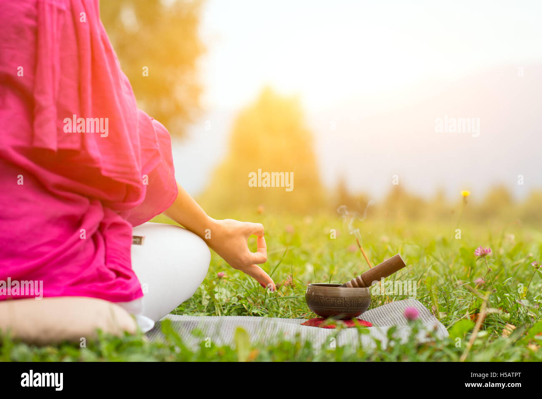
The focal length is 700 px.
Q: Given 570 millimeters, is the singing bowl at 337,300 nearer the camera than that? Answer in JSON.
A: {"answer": false}
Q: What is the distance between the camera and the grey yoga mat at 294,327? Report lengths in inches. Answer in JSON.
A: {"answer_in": 52.4}
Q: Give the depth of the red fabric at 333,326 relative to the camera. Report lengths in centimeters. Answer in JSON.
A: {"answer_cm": 136.7}
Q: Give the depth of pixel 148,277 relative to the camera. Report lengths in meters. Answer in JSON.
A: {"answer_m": 1.234}
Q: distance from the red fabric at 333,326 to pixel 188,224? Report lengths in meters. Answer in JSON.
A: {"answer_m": 0.344}
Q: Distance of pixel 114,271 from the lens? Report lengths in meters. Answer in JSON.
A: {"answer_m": 1.167}
